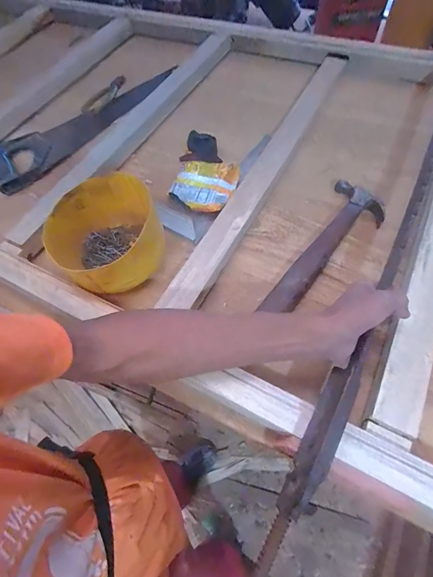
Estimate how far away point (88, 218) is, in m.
0.419
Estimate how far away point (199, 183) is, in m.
0.527
